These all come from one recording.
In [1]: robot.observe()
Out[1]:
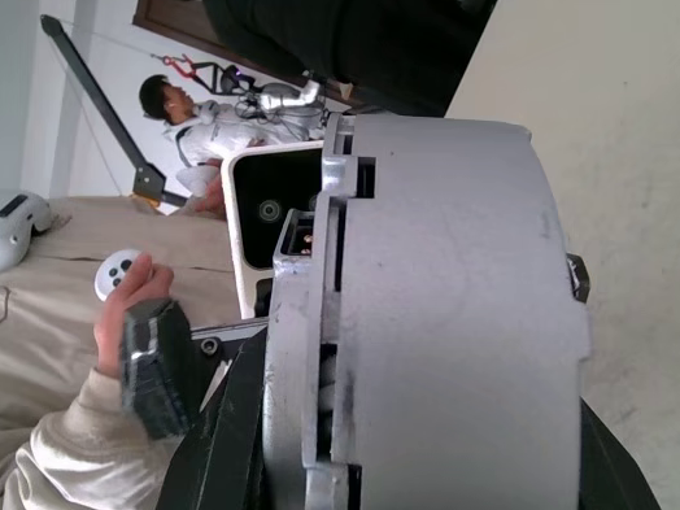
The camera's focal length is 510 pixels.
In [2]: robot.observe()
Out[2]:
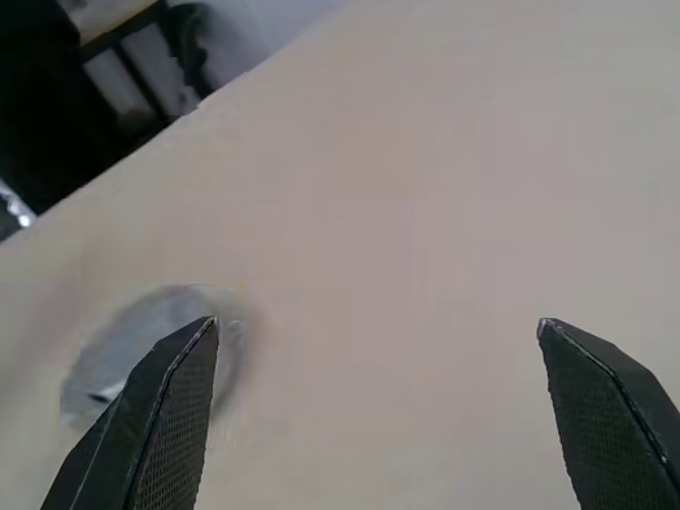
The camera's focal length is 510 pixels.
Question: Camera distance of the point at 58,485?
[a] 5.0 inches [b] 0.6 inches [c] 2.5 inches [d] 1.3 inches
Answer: c

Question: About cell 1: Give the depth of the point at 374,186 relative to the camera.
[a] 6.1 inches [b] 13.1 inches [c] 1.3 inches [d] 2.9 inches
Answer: d

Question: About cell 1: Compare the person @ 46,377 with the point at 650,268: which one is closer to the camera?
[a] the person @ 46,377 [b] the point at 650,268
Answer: b

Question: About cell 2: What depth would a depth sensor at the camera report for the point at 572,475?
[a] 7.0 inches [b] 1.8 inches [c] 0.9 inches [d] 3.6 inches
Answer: d

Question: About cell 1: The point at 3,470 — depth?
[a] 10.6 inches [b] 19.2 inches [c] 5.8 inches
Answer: b

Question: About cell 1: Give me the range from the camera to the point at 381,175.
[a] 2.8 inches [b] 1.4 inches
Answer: a

